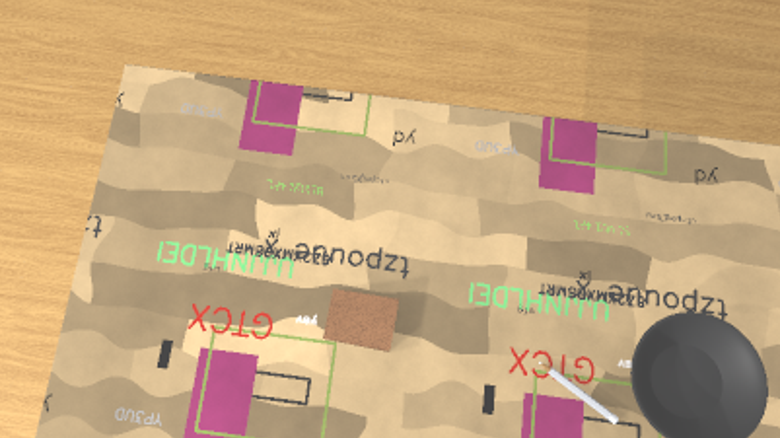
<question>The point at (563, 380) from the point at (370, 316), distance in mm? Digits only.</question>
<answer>228</answer>
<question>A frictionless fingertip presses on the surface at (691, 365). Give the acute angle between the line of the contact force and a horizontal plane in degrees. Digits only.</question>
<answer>90</answer>
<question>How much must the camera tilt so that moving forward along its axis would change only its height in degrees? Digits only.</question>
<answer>14</answer>
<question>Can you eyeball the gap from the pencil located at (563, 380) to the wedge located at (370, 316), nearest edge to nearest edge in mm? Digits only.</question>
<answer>169</answer>
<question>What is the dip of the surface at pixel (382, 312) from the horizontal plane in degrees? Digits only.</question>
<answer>15</answer>
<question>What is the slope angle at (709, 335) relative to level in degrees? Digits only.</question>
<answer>39</answer>
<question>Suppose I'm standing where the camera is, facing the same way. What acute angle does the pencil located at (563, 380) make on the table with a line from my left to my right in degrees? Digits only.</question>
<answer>37</answer>
